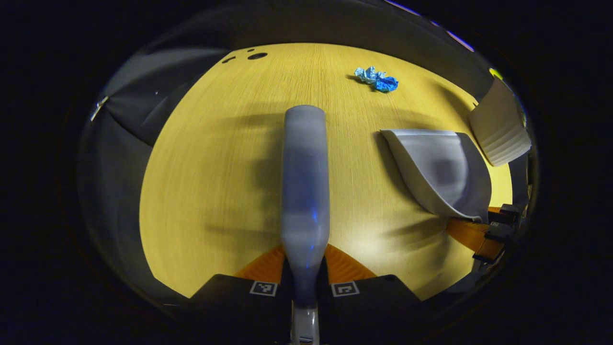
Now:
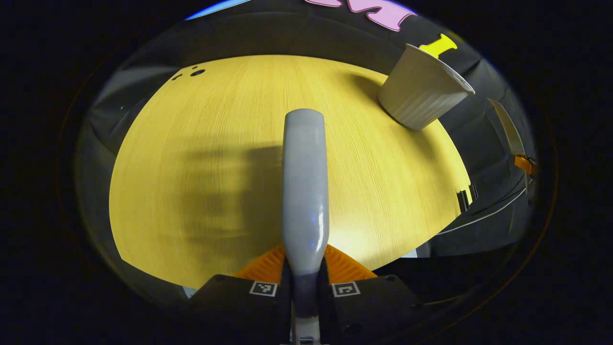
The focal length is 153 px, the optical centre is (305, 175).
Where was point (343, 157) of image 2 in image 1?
hidden
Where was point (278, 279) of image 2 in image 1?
on the gripper
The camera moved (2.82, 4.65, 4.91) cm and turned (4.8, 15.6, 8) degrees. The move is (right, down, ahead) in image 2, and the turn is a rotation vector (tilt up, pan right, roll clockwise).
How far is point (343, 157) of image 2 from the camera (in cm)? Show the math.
Match in image 1: hidden, so can't triangulate
Estimated depth ≈ 23.8 cm
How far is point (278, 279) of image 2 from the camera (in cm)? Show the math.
Match in image 1: it moves with the camera, so can't triangulate
Estimated depth ≈ 7.3 cm
